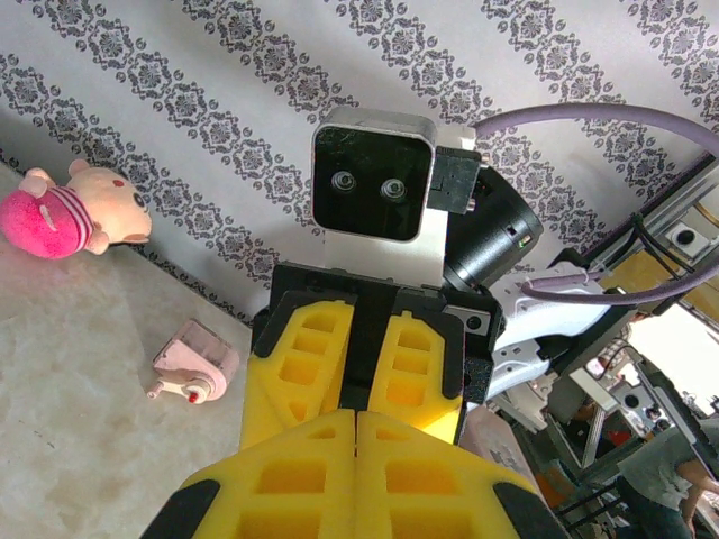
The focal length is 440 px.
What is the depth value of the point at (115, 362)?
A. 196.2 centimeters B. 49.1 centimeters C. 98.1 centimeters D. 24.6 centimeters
B
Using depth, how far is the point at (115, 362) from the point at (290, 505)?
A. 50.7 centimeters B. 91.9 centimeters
A
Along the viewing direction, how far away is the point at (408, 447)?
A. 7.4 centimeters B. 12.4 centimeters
A
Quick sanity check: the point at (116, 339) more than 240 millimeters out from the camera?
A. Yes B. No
A
